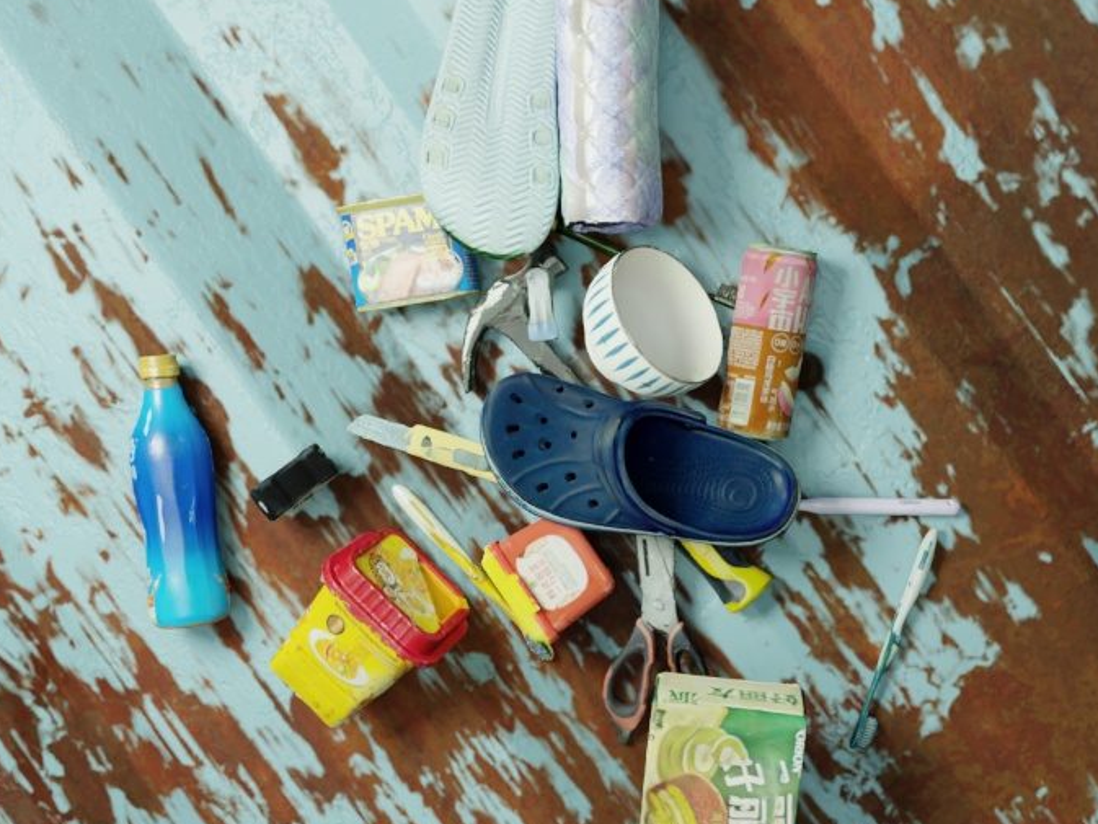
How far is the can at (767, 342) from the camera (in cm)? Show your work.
Edge pixels: (781, 247), (751, 437)
Actual span: about 14.9 cm
Span in the image = sqrt((781 - 751)^2 + (437 - 247)^2) = 192 px
Focal length: about 1500 px
Depth = focal length * actual span / span in the image = 1500 * 14.9 / 192 = 116.4 cm
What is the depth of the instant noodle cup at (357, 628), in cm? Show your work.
Edge pixels: (296, 694), (430, 560)
Actual span: about 15.0 cm
Span in the image = sqrt((430 - 296)^2 + (694 - 560)^2) = 190 px
Depth = focal length * actual span / span in the image = 1500 * 15.0 / 190 = 118.4 cm
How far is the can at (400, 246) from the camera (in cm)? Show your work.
Edge pixels: (350, 276), (471, 255)
Actual span: about 9.6 cm
Span in the image = sqrt((471 - 350)^2 + (276 - 255)^2) = 123 px
Depth = focal length * actual span / span in the image = 1500 * 9.6 / 123 = 117.1 cm
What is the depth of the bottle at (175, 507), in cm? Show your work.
Edge pixels: (161, 353), (192, 626)
Actual span: about 22.1 cm
Span in the image = sqrt((192 - 161)^2 + (626 - 353)^2) = 275 px
Depth = focal length * actual span / span in the image = 1500 * 22.1 / 275 = 120.5 cm
